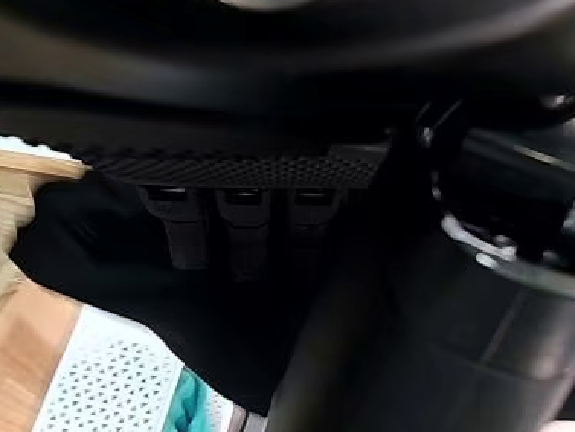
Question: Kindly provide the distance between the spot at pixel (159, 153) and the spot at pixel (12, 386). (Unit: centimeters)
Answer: Roughly 50.9 centimeters in a straight line.

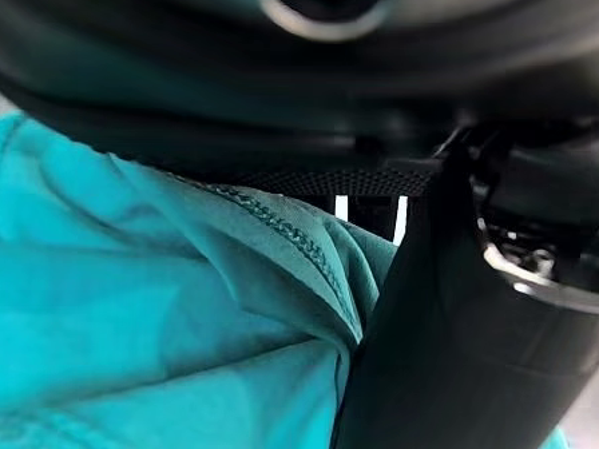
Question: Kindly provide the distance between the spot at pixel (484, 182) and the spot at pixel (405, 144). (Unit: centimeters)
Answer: Roughly 1.5 centimeters in a straight line.

